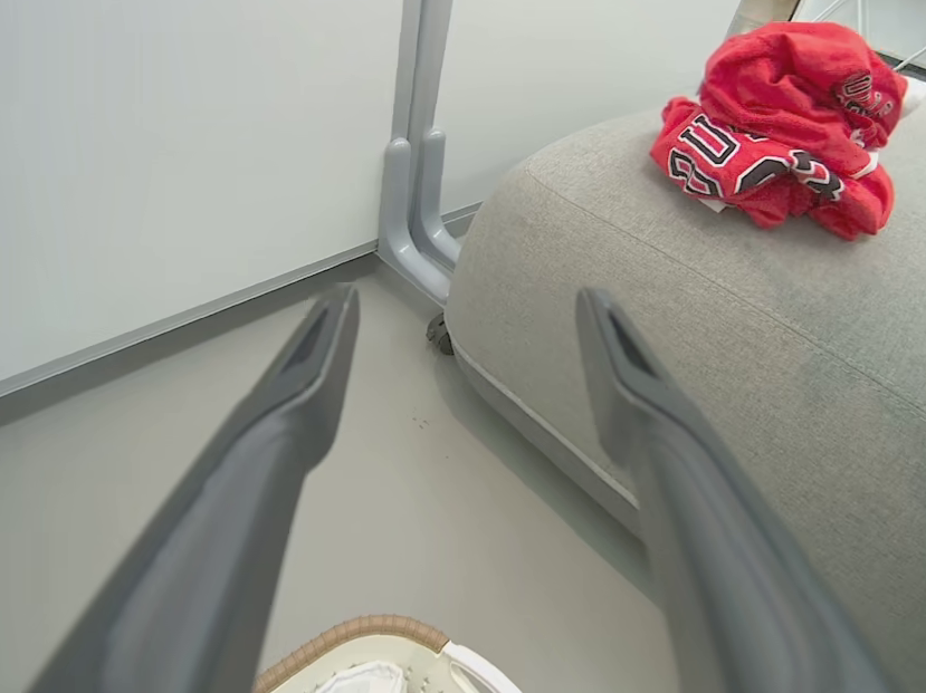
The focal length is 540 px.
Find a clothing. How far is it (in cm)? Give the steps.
Position in the image: (766, 147)
Opposite edges: (765, 226), (793, 22)
Size in pixels = √((793 - 765)² + (226 - 22)²) = 206 px
True size ≈ 15.8 cm
Depth = focal length · true size / size in pixels = 540 · 15.8 / 206 = 41.4 cm
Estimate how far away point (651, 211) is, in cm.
47.6
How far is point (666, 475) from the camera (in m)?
0.076
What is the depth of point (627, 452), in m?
0.089
